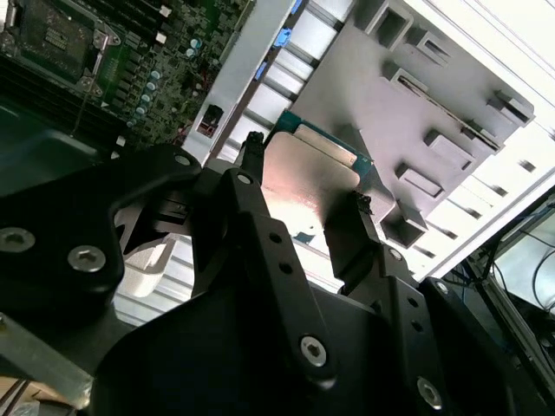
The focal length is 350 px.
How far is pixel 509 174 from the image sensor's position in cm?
40.2

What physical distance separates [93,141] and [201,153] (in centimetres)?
22.0

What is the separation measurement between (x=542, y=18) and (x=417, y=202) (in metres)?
0.210

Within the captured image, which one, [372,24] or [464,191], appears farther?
[464,191]

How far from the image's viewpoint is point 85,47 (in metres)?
0.316

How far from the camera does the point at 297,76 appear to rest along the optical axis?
1.143 feet

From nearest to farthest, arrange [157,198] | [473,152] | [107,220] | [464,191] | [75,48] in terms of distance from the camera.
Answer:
[107,220]
[157,198]
[75,48]
[473,152]
[464,191]

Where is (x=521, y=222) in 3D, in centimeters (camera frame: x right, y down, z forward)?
(84.1, 5.4, 116.5)

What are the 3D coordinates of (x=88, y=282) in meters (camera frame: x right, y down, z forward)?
(-0.033, 0.014, 0.060)

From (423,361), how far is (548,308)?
6.422ft

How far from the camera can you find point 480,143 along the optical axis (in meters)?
0.350

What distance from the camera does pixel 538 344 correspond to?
1138 mm

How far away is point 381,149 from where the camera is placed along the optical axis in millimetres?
382

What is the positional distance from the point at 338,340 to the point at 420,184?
1.169 ft

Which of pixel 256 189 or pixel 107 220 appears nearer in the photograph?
pixel 107 220

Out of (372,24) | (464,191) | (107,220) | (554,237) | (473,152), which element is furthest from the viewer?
(554,237)

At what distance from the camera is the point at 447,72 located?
33.6 centimetres

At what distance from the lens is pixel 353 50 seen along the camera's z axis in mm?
328

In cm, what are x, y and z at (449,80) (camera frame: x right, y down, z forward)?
(17.3, -12.6, 34.0)

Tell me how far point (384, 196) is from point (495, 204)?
25.9cm

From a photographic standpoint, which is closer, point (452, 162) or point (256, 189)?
point (256, 189)

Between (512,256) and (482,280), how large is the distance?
0.319 m

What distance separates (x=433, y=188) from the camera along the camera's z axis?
1.303ft
